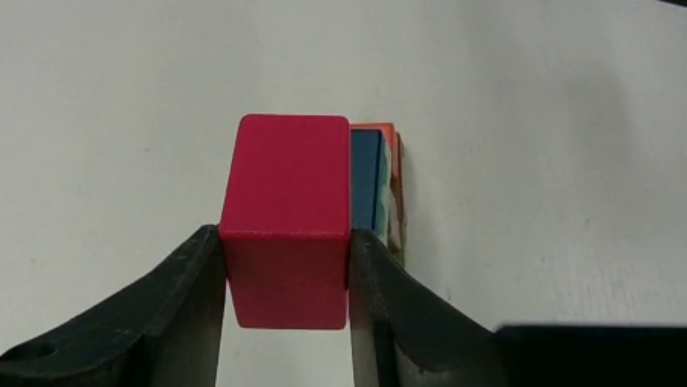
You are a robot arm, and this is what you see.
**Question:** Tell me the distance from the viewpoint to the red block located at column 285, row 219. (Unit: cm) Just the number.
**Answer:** 15

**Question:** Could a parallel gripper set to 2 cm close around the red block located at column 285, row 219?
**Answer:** no

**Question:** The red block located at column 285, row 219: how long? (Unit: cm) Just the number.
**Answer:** 6

